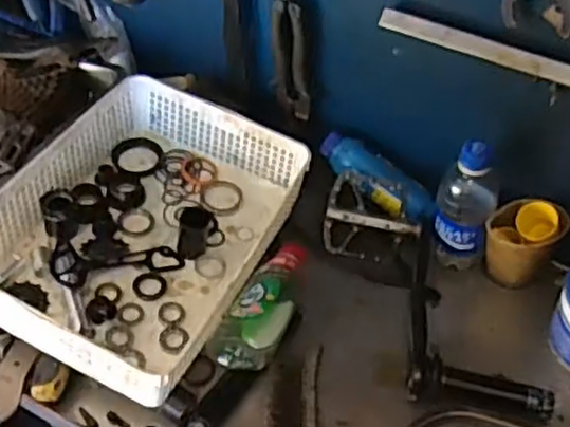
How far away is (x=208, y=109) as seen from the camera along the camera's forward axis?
0.851 metres

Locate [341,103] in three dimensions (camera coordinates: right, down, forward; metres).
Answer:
(0.064, -0.126, 0.831)

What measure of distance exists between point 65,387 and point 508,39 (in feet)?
1.759

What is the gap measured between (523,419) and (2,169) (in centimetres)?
58.8

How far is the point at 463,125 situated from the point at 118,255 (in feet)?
1.258

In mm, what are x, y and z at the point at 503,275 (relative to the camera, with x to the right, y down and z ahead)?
(234, 66, 773)

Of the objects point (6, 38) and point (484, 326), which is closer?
point (484, 326)

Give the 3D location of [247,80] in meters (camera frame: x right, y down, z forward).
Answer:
(-0.044, -0.157, 0.865)

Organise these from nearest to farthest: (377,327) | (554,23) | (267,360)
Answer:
(554,23), (267,360), (377,327)

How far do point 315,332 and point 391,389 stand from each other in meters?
0.098

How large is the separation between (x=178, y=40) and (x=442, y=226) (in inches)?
21.76

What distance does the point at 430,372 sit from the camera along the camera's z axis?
0.683m

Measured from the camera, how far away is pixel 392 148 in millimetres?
823

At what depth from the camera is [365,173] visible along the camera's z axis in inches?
32.37

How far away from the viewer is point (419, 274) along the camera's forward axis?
0.750 meters

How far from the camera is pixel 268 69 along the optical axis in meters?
0.847

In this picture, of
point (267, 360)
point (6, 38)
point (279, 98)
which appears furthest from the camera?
point (6, 38)

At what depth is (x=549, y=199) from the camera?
732 mm

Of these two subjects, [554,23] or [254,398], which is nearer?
[554,23]

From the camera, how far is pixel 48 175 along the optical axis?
77.4cm

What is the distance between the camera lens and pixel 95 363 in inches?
25.82

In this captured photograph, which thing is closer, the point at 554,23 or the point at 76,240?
the point at 554,23

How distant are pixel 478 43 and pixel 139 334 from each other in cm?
42.8
